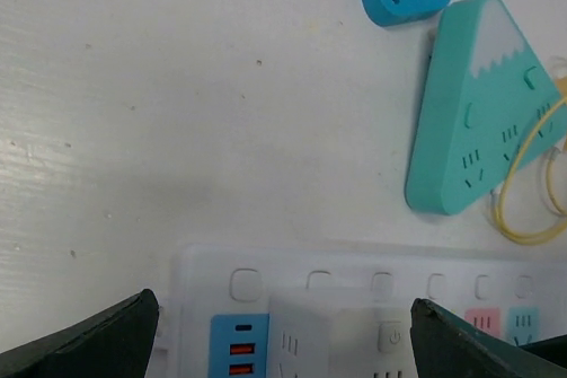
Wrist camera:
1. In a straight line, is the teal socket block at pixel (490, 89) within 95 mm of where the gripper's fingertips are? (yes/no)
No.
2. Which way — left or right — should the gripper slide to line up with the power strip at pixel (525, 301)?
Right.
3. quick one: in the image, would the teal socket block at pixel (490, 89) go down or up to get to the power strip?
Down.
